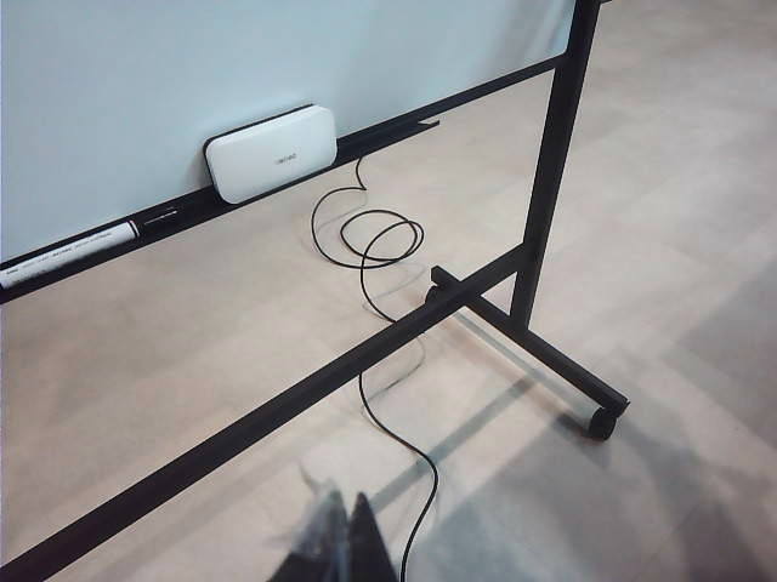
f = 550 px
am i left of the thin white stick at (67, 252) Nope
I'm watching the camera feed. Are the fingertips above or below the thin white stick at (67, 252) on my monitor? Below.
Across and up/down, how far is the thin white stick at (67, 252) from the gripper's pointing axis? Left 0.263 meters and down 0.110 meters.
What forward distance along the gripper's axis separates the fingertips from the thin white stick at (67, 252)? Approximately 0.342 meters.
